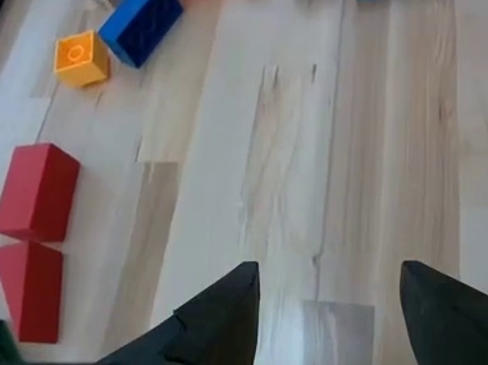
The gripper won't move. Which way, right or left in this image, does the small yellow cube brick seen at column 82, row 56 have to travel to get in line with it?
Answer:
right
Quick check: if the gripper pushes 40 centimeters straight ahead, do the fingertips go beyond the blue bar?
Answer:
yes
Assume the blue bar stays where it is. Does the gripper need to move right to align with it?
Answer:
no
